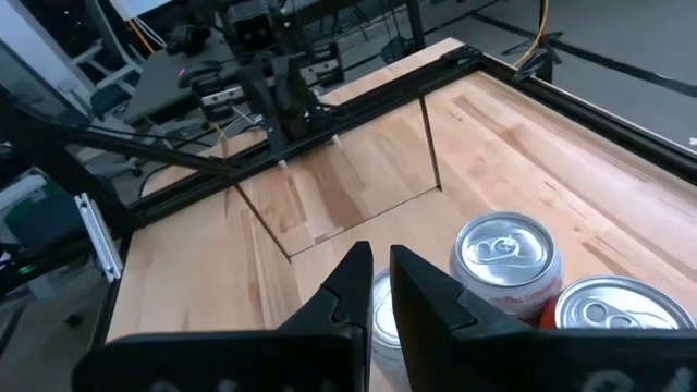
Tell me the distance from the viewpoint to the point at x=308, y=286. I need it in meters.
0.38
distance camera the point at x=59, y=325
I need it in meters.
1.78
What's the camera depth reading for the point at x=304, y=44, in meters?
0.43
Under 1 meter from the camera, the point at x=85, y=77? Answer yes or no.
No
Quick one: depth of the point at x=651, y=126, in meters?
1.55
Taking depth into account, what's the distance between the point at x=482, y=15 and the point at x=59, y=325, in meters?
3.53
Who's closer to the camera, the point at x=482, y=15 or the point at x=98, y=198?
point at x=98, y=198
